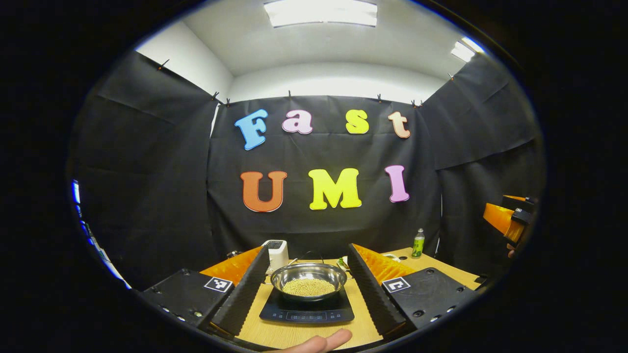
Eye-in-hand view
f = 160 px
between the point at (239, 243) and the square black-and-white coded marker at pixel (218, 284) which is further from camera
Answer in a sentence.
The farther one is the point at (239, 243).

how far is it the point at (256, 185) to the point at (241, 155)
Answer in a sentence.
That's roughly 271 millimetres.

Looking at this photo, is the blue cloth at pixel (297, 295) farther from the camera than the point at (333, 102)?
The camera can't see the blue cloth from here.

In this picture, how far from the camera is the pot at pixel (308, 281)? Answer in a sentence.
I'd estimate 474 millimetres.

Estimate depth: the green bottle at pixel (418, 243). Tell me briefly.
About 600 millimetres.

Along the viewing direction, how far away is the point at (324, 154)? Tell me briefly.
About 1052 millimetres from the camera.

